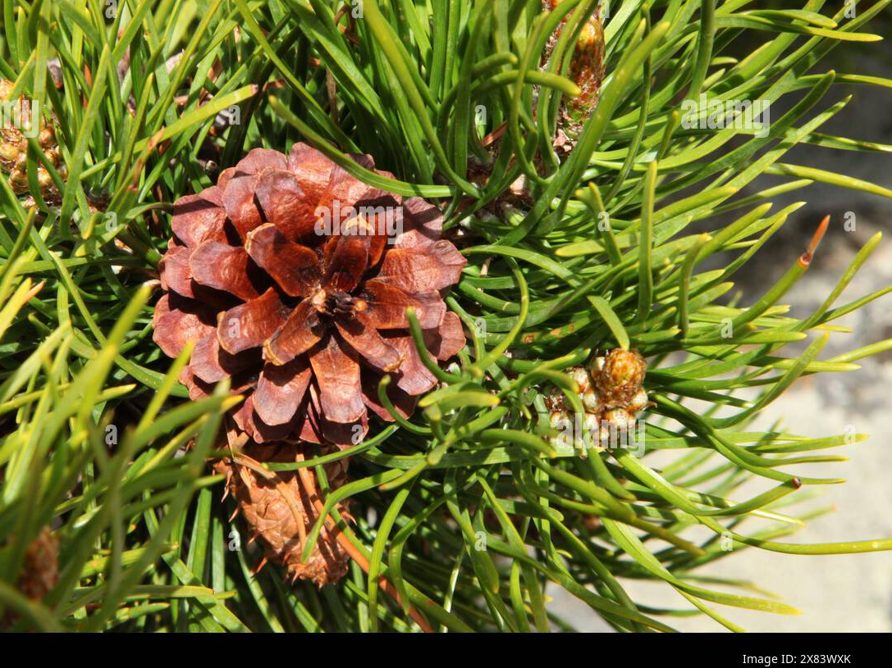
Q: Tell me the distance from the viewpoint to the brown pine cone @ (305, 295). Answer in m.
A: About 0.174m from the camera.
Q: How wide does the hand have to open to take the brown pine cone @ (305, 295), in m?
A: 0.045m wide.
